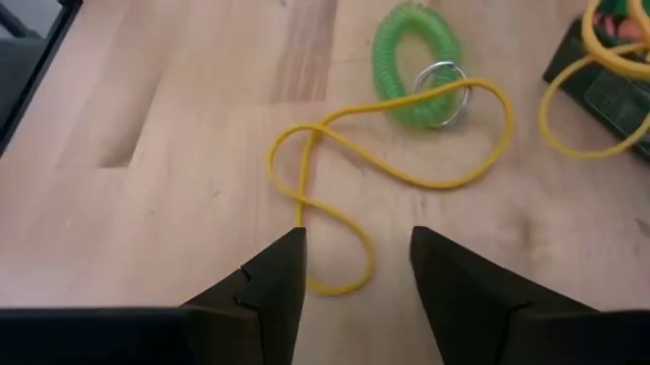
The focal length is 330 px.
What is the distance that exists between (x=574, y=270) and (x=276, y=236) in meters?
0.096

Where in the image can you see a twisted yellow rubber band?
(391, 166)

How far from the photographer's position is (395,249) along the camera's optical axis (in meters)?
0.111

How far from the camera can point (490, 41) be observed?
0.131 meters

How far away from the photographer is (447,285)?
0.079 metres

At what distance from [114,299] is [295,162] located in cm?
8.9

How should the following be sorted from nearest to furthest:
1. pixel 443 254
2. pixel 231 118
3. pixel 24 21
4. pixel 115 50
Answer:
pixel 443 254 < pixel 231 118 < pixel 115 50 < pixel 24 21

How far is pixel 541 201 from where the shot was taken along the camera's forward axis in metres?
0.104

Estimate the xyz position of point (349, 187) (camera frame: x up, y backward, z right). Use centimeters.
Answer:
(-0.1, -12.3, 0.9)

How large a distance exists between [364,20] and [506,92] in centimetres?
7.2

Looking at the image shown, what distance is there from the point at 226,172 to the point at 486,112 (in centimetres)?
10.6

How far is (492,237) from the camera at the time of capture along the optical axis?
0.104 meters

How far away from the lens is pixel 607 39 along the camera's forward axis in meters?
0.094

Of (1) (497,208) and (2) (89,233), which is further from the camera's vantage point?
(2) (89,233)

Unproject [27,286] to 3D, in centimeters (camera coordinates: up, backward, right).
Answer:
(-4.5, -14.3, -13.2)

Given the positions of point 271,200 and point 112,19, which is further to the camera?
point 112,19

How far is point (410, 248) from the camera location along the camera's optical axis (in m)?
0.107

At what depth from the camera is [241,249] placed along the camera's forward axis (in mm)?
124
